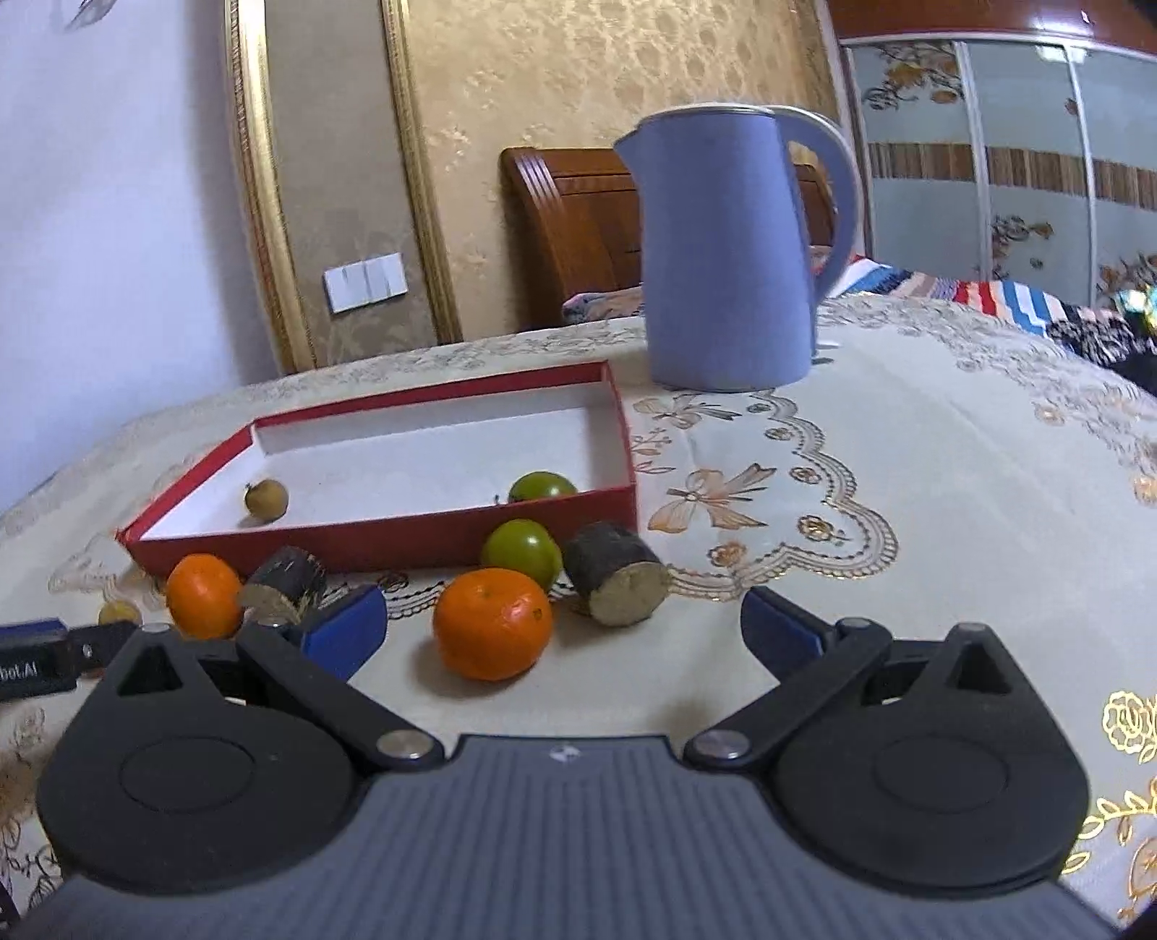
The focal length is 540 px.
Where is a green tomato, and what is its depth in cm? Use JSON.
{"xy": [540, 484], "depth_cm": 25.6}
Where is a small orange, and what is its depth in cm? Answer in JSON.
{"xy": [492, 618], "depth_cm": 18.0}
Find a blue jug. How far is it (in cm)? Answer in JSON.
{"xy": [732, 295], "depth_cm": 39.2}
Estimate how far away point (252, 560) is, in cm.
25.3
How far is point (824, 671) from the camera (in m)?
0.070
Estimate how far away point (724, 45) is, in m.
1.658
